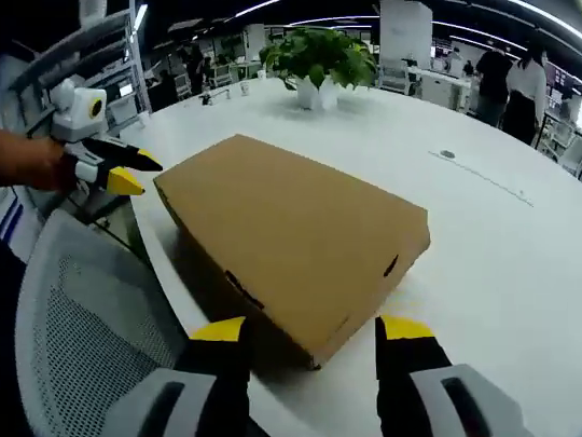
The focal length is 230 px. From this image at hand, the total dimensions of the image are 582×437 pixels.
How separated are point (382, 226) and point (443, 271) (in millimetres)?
132

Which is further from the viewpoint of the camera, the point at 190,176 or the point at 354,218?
the point at 190,176

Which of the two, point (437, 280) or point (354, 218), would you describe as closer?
point (354, 218)

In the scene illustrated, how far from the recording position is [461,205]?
30.4 centimetres

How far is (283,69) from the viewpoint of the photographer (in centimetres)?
62.8

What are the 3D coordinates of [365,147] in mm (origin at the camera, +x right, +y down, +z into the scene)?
(167, -162, 475)

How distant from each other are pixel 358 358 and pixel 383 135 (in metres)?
0.52

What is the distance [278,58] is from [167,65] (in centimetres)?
645.9

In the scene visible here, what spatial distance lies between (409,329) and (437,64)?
5.97 meters

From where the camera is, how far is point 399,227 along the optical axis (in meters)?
0.17

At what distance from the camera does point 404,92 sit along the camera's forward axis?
260.6 cm

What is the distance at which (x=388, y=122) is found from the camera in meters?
0.60

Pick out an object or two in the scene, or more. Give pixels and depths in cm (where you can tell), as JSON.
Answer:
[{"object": "box", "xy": [293, 230], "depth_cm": 18.2}, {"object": "mesh chair", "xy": [93, 332]}]

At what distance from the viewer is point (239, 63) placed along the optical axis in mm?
4969

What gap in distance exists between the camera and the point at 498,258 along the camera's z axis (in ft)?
0.71

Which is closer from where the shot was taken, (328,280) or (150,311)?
(328,280)

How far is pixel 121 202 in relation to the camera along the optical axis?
190.0cm

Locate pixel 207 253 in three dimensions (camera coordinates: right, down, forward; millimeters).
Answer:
(-69, 28, 177)
